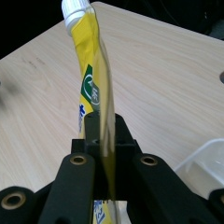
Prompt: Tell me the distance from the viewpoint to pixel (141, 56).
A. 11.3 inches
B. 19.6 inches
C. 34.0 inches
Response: B

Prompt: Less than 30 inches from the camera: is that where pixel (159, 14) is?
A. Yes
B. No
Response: B

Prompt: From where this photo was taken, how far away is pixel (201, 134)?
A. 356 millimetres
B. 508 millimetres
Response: A

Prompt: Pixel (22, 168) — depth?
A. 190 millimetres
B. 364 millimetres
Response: B

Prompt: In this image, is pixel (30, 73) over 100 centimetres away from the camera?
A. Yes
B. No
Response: B

